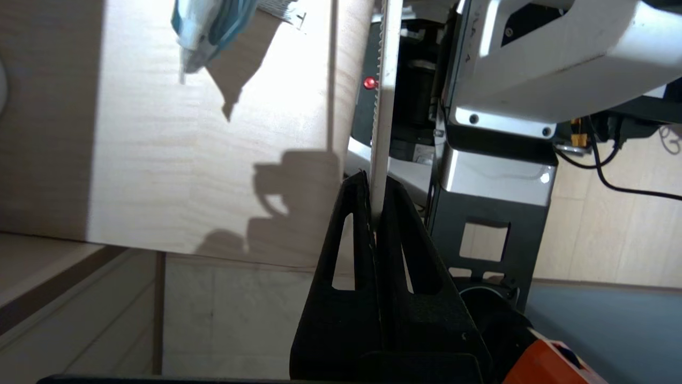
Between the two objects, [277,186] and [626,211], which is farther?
[626,211]

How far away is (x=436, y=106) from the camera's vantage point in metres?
0.50

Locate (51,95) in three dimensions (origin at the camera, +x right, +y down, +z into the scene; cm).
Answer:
(-22.7, -7.6, 27.3)

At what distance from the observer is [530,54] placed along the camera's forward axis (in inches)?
11.00

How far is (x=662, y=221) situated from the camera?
138.5 centimetres

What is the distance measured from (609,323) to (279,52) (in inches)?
50.42

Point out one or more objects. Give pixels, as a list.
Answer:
- thin comb (379, 132)

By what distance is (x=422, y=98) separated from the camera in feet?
2.87

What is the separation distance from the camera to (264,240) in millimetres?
319

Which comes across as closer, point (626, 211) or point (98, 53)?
point (98, 53)

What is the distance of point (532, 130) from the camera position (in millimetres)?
426

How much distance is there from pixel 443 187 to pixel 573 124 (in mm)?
174

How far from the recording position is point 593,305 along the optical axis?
117.9cm

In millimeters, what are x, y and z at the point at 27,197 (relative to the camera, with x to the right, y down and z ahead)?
(-255, 5, 281)

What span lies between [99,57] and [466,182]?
0.39 metres

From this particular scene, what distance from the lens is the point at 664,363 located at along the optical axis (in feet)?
2.85

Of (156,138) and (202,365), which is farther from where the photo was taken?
(202,365)

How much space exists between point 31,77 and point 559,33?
15.58 inches
